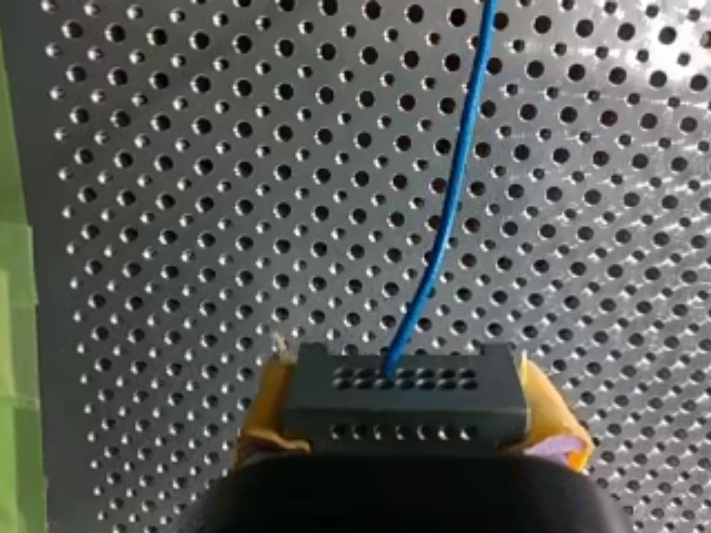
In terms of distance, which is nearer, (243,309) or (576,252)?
(576,252)

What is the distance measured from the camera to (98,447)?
0.414m

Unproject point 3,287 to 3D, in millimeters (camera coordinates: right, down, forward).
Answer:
(-192, 12, 379)

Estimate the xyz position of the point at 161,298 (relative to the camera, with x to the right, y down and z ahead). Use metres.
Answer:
(-0.107, 0.018, 0.376)

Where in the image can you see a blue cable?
(445, 209)

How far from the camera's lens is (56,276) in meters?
0.375

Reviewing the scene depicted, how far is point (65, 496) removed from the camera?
0.429 metres

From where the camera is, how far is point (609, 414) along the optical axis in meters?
0.388

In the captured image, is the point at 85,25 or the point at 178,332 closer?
the point at 85,25

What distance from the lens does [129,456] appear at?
1.364 ft

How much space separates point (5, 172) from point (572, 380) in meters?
0.328

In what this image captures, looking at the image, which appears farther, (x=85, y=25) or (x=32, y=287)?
(x=32, y=287)

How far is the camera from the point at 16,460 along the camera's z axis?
1.381ft

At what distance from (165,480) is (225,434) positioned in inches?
2.09

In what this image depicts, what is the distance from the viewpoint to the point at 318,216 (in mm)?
360

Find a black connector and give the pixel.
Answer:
(405, 396)

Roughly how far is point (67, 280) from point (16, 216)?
0.041 m

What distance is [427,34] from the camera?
319 mm

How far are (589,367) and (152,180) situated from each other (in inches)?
10.45
